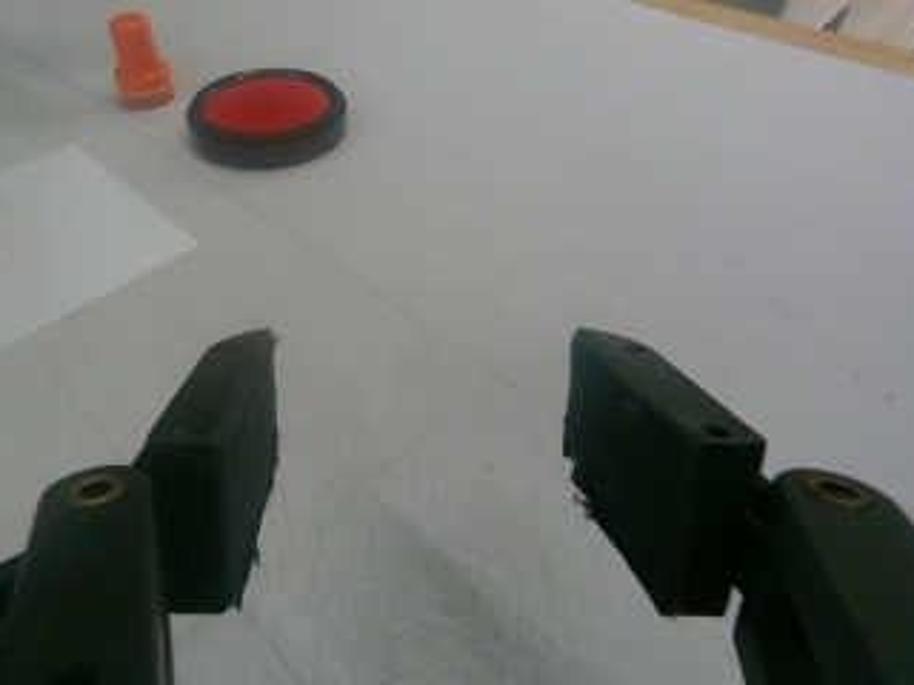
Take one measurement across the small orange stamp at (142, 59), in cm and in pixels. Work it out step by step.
Physical size ≈ 2.0 cm
Opposite edges: (118, 62), (164, 57)
Size in pixels = √((164 - 118)² + (62 - 57)²) = 46 px
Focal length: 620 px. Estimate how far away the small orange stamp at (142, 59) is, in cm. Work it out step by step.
Depth = focal length · physical size / size in pixels = 620 · 2.0 / 46 = 27.0 cm
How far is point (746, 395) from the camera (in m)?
0.171
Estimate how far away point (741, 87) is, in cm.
29.8
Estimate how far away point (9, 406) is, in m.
0.173
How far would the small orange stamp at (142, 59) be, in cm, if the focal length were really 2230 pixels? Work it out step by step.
Depth = focal length · physical size / size in pixels = 2230 · 2.0 / 46 = 97.0 cm
